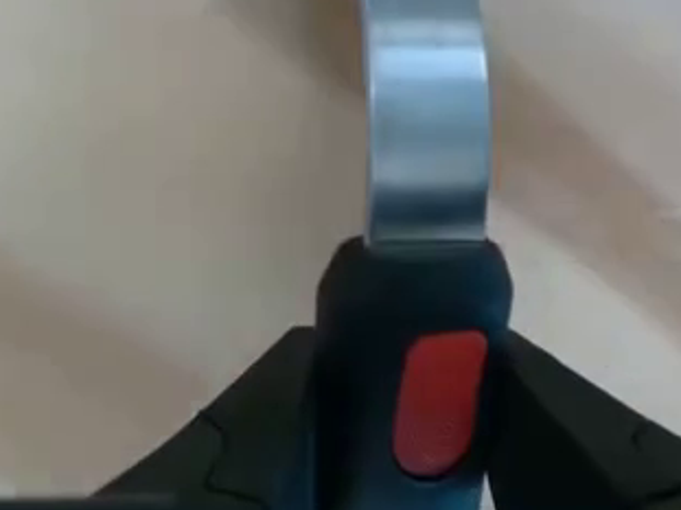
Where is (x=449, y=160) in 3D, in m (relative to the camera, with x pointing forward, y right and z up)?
(0.083, 0.013, 0.011)

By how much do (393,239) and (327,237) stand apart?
3.1cm

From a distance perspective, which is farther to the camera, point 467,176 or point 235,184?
point 235,184

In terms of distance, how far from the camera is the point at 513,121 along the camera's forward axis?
11.7 cm

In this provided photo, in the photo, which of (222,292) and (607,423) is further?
(222,292)

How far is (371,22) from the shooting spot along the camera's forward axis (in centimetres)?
8.2

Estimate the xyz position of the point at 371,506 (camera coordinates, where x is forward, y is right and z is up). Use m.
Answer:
(0.092, 0.004, -0.032)

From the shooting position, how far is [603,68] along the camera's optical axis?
11.8 centimetres

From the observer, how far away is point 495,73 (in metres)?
0.11

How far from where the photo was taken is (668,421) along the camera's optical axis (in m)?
0.14

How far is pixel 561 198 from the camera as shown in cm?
12.4

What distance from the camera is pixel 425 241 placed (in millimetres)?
86

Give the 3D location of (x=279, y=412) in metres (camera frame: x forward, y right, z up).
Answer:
(0.075, -0.006, -0.016)

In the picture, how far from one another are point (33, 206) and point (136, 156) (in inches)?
0.65

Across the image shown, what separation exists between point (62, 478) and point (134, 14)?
7.5cm

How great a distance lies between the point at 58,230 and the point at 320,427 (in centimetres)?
4.9

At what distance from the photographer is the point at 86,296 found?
4.30 inches

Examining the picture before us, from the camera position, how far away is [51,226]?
0.10 m

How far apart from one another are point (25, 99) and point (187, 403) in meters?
0.05

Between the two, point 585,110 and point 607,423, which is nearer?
point 607,423

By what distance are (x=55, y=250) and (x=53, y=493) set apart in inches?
1.66
